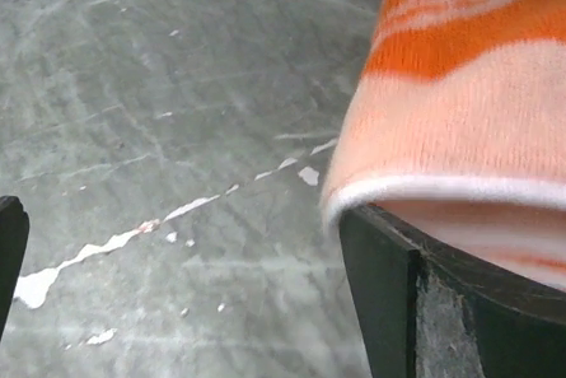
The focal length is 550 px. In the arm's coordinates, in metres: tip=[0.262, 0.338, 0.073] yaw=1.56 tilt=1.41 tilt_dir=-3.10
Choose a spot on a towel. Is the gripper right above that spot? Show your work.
Towel: at (536, 138)
Spot straight below the gripper: (247, 281)
Error right in the picture ≈ 0.091 m
Error up in the picture ≈ 0.011 m
Picture right, in the arm's axes = (cos(yaw), sin(yaw)) = (cos(1.56), sin(1.56)) = (0.011, 1.000)
Picture up, in the arm's axes = (-sin(yaw), cos(yaw)) = (-1.000, 0.011)
Move = error right · picture right + error up · picture up = 0.091 · (0.011, 1.000) + 0.011 · (-1.000, 0.011) = (-0.010, 0.091) m
Goal = tip + move = (0.262, 0.338) + (-0.010, 0.091) = (0.252, 0.429) m
Length of the move = √((-0.010)² + 0.091²) = 0.092 m
Lined up (within 0.02 m)? 0.092 ≥ 0.02, so no
